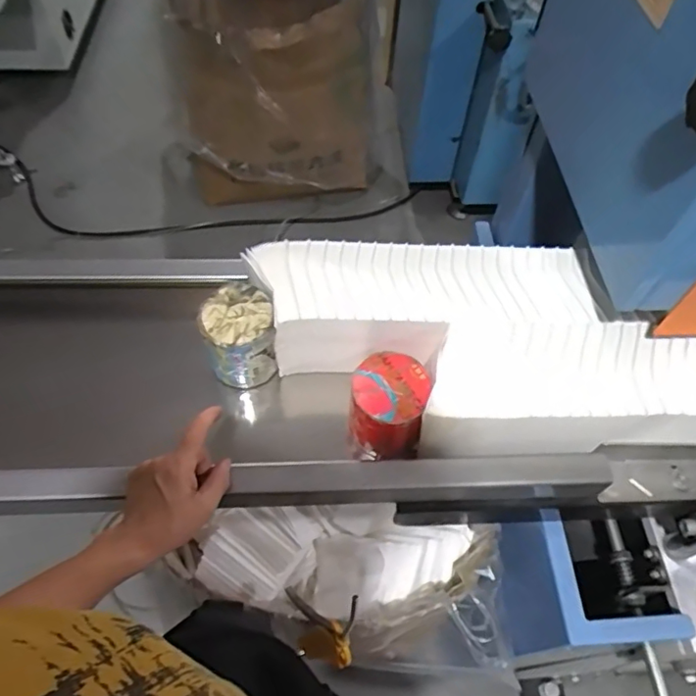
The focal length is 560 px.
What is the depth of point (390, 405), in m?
0.574
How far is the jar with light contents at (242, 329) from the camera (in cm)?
64.4
